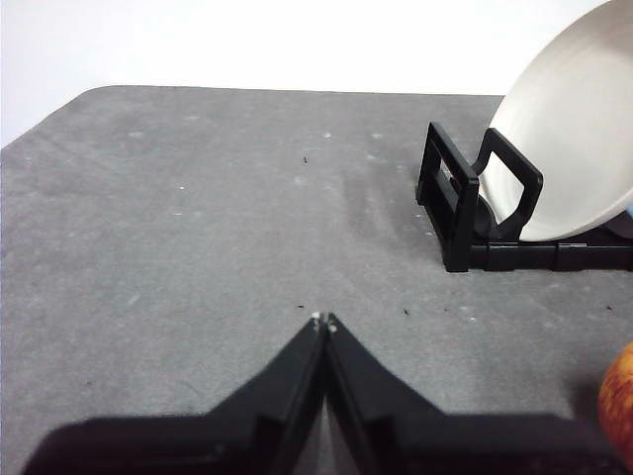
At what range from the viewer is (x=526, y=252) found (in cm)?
35.2

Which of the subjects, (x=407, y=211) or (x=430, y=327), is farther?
(x=407, y=211)

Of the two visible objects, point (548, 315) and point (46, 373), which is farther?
point (548, 315)

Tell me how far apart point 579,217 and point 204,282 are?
28.5 centimetres

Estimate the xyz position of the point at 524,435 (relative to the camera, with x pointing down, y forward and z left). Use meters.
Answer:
(0.024, 0.054, -0.024)

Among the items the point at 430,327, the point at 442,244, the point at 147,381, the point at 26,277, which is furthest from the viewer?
the point at 442,244

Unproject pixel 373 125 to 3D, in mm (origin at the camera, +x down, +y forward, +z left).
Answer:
(-157, 623, -68)

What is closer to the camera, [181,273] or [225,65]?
[181,273]

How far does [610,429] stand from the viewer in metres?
0.202

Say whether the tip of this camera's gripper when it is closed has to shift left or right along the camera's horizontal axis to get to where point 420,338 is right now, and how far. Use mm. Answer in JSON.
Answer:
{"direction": "right", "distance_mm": 63}

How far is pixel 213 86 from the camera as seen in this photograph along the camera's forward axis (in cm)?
74.6

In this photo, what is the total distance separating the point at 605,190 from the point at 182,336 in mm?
314

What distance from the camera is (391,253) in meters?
0.370

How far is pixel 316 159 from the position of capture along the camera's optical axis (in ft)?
1.706

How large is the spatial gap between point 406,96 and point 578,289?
1.589ft

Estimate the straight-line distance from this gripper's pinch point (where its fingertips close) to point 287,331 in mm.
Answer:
165

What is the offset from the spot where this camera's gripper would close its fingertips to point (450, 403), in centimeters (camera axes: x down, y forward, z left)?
(6.5, 11.9, -7.1)

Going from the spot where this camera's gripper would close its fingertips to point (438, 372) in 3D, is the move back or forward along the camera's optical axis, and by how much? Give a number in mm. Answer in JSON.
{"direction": "forward", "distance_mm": 137}

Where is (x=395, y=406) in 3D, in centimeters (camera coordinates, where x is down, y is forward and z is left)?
(3.0, 8.1, -1.3)

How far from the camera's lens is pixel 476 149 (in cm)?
56.5

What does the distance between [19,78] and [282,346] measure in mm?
711

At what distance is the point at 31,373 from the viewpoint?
256mm

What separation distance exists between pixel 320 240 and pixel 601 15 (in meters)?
0.293

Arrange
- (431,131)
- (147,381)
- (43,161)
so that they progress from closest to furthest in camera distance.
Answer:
1. (147,381)
2. (431,131)
3. (43,161)

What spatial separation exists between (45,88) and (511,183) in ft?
2.371

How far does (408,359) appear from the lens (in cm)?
27.7

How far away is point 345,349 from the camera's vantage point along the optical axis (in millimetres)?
105
